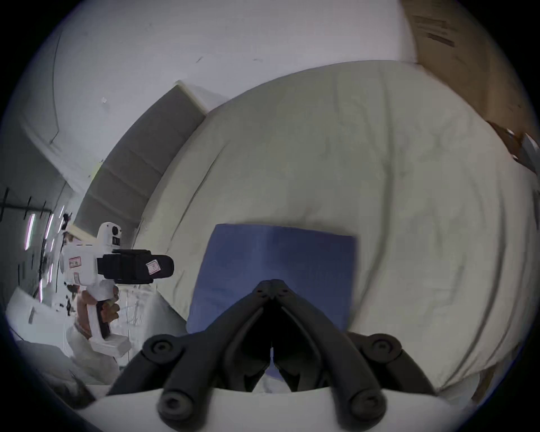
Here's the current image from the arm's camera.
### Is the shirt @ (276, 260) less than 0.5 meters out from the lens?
Yes.

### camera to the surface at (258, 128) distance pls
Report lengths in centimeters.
Approximately 46.2 centimeters.

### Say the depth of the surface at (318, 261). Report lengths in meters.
Approximately 0.195 meters.

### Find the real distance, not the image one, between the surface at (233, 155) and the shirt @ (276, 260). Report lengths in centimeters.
Approximately 34.8 centimeters.

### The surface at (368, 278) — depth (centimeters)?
Approximately 16.4 centimeters.

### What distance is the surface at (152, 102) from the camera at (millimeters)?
Approximately 953 millimeters.

